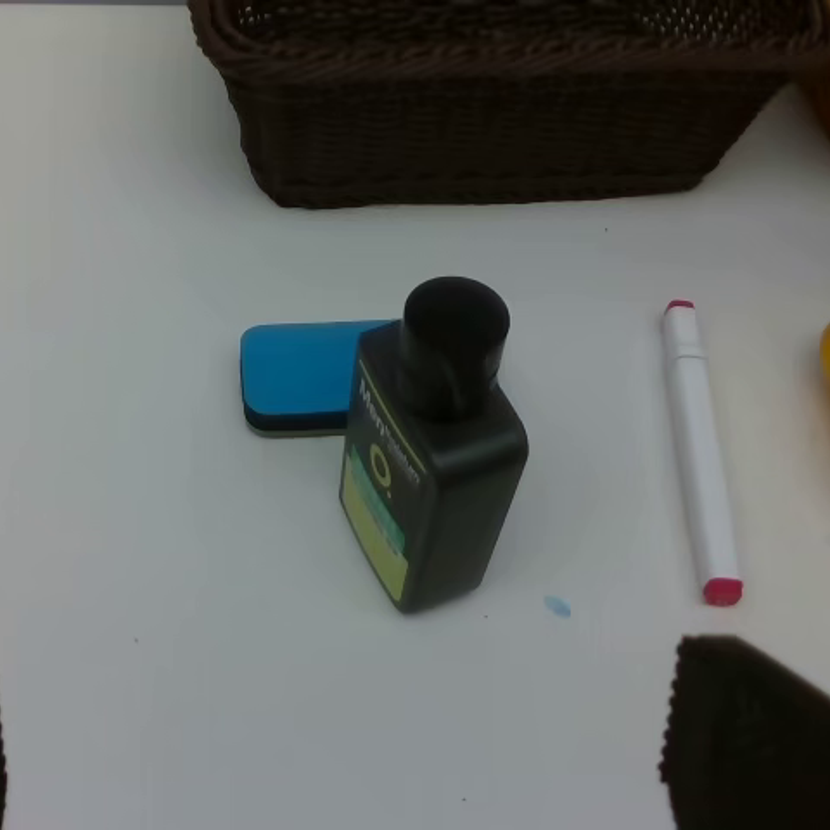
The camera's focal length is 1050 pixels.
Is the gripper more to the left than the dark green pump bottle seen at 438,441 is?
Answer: yes
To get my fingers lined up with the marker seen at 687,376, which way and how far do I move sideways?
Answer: The sideways correction needed to align the end effector with the marker seen at 687,376 is 16.7 centimetres right.
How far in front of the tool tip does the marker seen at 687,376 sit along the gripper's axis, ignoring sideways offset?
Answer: Depth-wise, along the approach, the marker seen at 687,376 lies in front of the fingers by 33.0 centimetres.
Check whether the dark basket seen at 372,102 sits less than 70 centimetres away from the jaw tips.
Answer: yes
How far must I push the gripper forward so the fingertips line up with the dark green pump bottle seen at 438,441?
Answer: The gripper's remaining advance to be level with the dark green pump bottle seen at 438,441 is 19.4 centimetres.
